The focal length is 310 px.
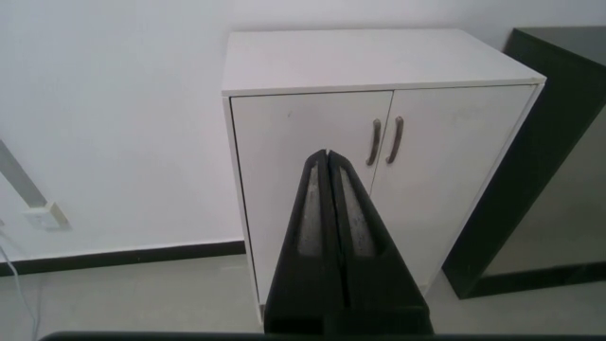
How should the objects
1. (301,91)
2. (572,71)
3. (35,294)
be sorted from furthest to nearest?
(35,294) > (572,71) > (301,91)

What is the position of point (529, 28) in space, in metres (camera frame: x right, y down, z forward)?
(0.506, -0.322, 0.683)

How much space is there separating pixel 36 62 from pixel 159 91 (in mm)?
221

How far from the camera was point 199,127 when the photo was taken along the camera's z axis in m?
0.737

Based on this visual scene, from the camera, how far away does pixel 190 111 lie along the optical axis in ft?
2.317

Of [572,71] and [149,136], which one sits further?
[149,136]

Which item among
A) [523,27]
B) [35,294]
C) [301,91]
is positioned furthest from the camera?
[35,294]

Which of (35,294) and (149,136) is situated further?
(35,294)

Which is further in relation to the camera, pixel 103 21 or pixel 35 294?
pixel 35 294

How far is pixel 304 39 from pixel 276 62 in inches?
4.99

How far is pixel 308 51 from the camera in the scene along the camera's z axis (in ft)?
1.668

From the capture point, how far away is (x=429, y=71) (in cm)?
46.6

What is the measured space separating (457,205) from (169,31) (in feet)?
2.214

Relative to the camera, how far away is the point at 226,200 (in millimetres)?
912

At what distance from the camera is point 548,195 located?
67.1cm

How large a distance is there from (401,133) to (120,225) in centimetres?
85.2

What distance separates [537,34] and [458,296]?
0.757 meters

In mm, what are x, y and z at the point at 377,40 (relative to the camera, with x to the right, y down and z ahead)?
(140, -248, 573)

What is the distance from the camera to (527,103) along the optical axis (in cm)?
49.6

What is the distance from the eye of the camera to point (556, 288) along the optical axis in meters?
1.040

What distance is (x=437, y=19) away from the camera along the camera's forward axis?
0.652 m

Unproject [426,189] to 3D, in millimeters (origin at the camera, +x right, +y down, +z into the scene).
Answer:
(241, 30, 597)

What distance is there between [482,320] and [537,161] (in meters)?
0.568
